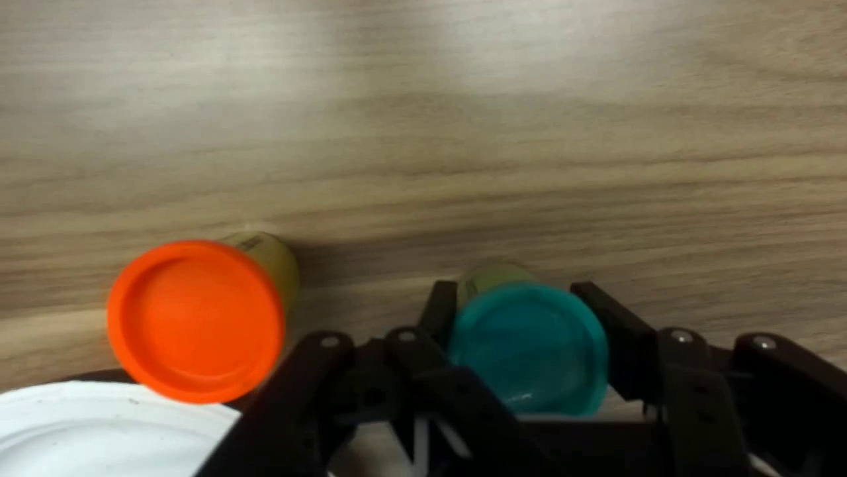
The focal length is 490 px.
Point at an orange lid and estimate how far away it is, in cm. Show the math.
Pixel: (195, 320)
Edges: (107, 321), (284, 321)
Size in the image = 284 − 107 = 177 px
Real size ≈ 5.1 cm
Distance = focal length × real size / size in the image = 490 × 5.1 / 177 = 14.1 cm
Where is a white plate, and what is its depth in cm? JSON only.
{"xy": [92, 429], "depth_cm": 20.4}
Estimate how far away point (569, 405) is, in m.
0.143
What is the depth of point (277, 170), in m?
0.187
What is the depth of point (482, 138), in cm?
18.6
